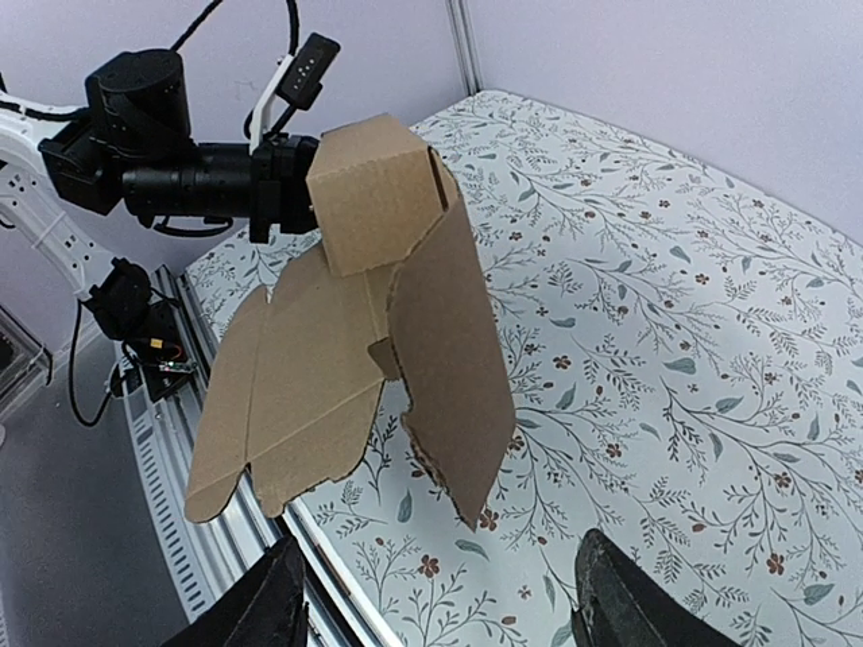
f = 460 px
- If the goal is to get the cardboard at (267, 425) farther from the photo's vertical midline, should I tap its left or right side?
- Right.
- To get the cardboard at (267, 425) out of the picture by the longest sideways route, do I slide it left or right?
- Right.
